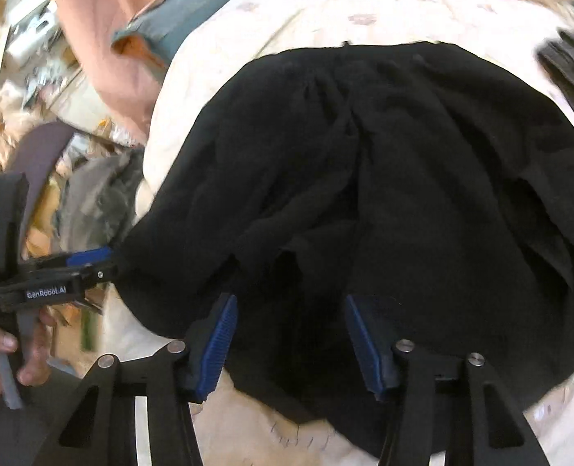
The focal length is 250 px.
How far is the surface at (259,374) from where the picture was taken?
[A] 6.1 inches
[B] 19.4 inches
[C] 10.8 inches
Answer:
A
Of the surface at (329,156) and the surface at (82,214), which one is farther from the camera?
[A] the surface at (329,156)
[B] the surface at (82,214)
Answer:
B
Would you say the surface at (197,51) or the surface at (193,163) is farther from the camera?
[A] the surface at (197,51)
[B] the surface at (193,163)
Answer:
A
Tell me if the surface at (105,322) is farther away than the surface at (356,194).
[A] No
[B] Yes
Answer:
B
